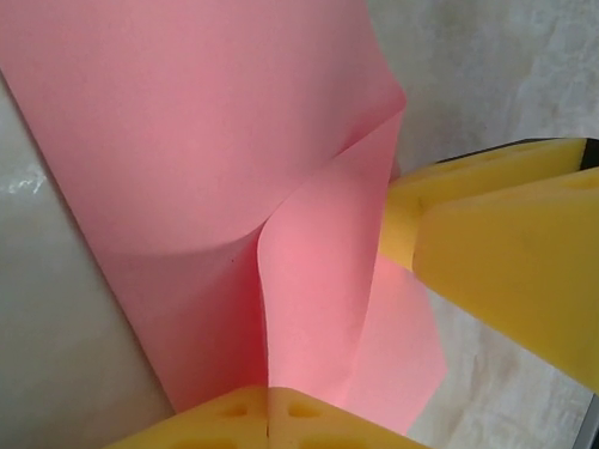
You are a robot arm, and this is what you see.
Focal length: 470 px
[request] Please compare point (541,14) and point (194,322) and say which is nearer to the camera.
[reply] point (194,322)
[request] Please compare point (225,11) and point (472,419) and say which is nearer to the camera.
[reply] point (225,11)
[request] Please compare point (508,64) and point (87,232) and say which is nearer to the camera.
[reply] point (87,232)
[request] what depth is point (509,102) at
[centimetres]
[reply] 21.2
